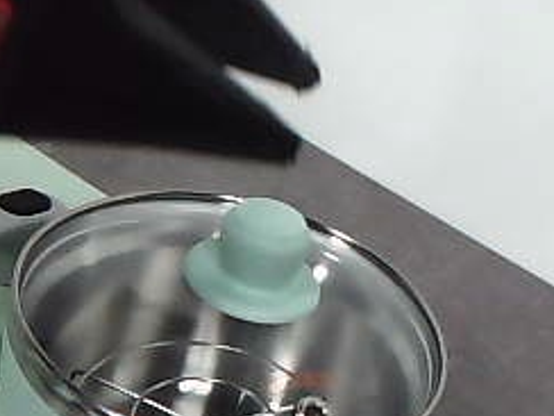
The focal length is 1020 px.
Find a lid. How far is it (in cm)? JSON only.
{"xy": [214, 335], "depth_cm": 43.0}
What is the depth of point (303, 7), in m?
0.803
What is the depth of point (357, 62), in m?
0.798
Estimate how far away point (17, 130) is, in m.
0.293
